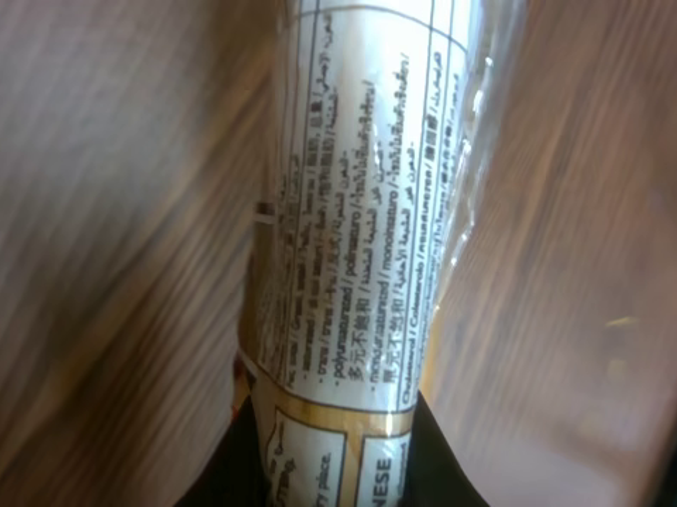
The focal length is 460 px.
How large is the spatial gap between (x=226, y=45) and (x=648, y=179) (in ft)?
0.878

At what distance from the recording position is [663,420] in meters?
0.319

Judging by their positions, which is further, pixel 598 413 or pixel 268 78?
pixel 598 413

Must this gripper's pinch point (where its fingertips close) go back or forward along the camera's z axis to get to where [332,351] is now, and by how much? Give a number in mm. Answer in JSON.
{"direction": "back", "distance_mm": 36}

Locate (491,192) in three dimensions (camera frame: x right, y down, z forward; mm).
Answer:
(81, -32, 245)

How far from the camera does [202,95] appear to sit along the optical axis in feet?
0.604

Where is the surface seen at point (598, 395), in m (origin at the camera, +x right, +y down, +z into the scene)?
(0.162, 0.089, 0.290)

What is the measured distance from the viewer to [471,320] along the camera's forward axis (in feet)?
0.804

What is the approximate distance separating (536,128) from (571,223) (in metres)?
0.060

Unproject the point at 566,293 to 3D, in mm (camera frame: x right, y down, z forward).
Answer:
(133, 24, 272)

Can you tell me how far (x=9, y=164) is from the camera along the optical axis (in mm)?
159

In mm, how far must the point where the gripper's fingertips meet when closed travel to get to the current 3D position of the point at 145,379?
115

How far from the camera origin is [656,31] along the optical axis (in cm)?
28.6

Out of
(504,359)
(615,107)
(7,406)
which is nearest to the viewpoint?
(7,406)

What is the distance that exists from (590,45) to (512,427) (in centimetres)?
22.3

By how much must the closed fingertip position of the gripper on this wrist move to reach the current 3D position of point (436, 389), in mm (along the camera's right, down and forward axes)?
(55, 36, 143)

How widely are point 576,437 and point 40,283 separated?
0.986ft

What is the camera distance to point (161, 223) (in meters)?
0.181

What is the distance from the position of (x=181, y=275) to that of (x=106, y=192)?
0.140 feet

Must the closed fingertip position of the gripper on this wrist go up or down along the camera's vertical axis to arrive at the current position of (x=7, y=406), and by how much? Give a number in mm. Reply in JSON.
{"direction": "down", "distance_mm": 23}

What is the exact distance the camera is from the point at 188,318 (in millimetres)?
187

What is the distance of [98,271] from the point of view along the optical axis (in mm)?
173

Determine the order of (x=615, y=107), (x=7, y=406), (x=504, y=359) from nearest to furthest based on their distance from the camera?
1. (x=7, y=406)
2. (x=504, y=359)
3. (x=615, y=107)

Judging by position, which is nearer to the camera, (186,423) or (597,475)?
(186,423)

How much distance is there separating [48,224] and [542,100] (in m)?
0.248

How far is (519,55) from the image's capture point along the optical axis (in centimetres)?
24.6

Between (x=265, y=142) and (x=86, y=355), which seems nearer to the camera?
(x=86, y=355)
